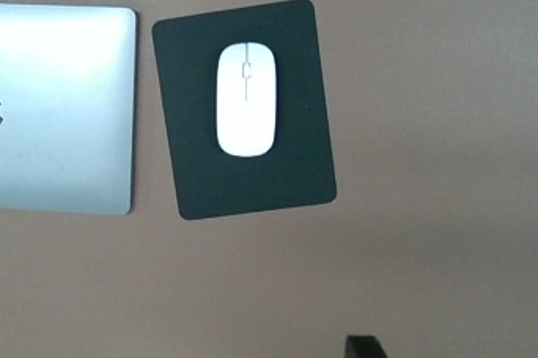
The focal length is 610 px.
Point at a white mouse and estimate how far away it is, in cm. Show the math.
Pixel: (246, 79)
Endpoints: (246, 43), (246, 156)
Size in pixels = 156 - 43 = 113 px
Real size ≈ 11.2 cm
Distance = focal length · real size / size in pixels = 610 · 11.2 / 113 = 60.5 cm
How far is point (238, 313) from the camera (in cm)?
64.7
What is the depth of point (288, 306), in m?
0.644
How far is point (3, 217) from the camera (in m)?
0.649
